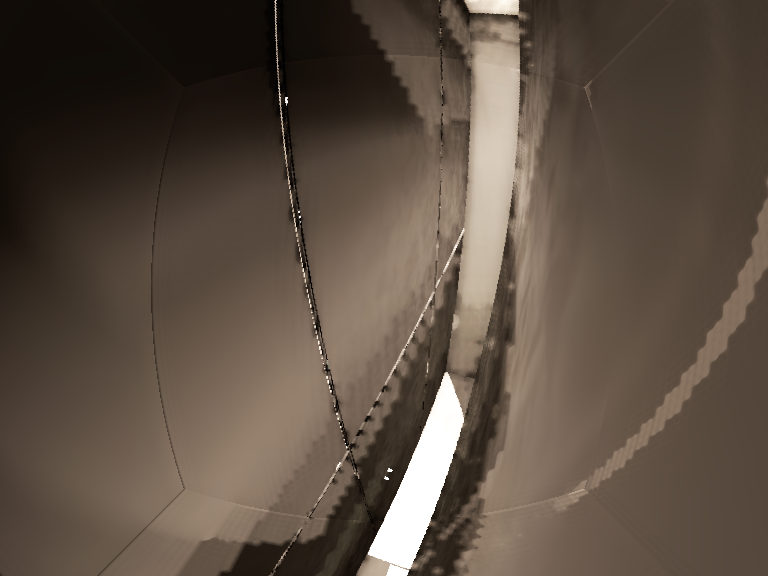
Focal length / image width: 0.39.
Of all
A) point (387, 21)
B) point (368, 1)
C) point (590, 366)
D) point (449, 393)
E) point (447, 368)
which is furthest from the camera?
point (447, 368)

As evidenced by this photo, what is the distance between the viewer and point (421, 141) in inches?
12.20

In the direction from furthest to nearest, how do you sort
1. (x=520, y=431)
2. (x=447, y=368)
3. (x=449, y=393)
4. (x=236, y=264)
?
(x=447, y=368) → (x=449, y=393) → (x=236, y=264) → (x=520, y=431)

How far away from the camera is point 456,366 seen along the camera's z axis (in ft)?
3.496

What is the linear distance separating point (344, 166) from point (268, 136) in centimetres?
7.0

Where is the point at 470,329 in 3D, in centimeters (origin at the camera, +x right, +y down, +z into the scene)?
(28.8, 13.8, 95.3)

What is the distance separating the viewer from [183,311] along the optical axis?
0.093 meters

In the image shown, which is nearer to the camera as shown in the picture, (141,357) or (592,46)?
(592,46)

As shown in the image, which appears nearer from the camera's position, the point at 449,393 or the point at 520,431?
the point at 520,431

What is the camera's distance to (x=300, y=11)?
3.89 inches

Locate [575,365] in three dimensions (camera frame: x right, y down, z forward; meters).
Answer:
(0.035, 0.014, 0.046)

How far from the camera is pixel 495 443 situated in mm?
111

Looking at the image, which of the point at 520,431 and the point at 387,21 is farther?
the point at 387,21

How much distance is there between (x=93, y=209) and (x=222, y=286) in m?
0.063

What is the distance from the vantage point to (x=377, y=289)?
0.273 metres

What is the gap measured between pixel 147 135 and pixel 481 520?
16.6cm

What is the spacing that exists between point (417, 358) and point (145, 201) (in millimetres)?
492

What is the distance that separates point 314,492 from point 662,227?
0.293m

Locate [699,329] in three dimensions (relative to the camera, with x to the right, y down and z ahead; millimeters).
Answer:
(26, 3, 14)

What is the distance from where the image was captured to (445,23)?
1.035 ft

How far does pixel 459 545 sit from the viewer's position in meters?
0.090

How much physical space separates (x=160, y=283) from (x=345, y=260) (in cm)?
13.4

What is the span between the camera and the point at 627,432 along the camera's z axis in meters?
0.021
